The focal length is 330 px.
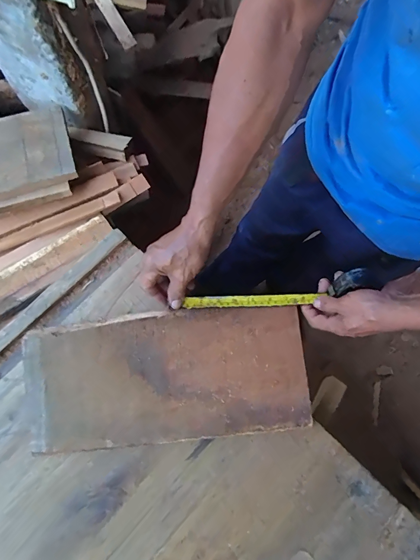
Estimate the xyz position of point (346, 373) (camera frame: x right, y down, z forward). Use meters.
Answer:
(0.499, 0.341, 1.209)

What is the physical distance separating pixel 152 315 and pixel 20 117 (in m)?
0.565

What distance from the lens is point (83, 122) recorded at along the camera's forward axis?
79.0 cm

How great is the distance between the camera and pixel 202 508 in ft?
1.455

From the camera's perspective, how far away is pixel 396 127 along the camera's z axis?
0.989 ft

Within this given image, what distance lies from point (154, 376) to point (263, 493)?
0.220 meters

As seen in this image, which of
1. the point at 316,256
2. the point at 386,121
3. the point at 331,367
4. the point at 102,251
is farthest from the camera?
the point at 331,367

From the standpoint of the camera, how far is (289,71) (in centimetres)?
33.6

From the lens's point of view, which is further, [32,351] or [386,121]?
[32,351]

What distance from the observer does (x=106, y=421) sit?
44.7 cm

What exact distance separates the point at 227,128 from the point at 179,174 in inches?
43.77

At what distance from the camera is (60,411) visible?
1.459 ft

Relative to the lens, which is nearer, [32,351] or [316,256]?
[32,351]

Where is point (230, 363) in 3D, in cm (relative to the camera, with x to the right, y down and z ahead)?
(2.8, 11.8, 47.0)

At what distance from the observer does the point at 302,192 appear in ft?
1.976

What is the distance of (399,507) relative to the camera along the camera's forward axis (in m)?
0.463

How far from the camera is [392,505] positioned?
18.24 inches

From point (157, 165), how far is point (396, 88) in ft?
3.825

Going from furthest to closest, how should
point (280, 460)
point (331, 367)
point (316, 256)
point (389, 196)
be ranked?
1. point (331, 367)
2. point (316, 256)
3. point (280, 460)
4. point (389, 196)

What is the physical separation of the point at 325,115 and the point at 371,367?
3.302 ft

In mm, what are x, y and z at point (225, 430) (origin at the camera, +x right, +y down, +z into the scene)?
(22, 206, 453)

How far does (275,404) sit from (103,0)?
96.8 cm

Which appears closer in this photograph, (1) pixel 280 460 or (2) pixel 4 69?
(1) pixel 280 460
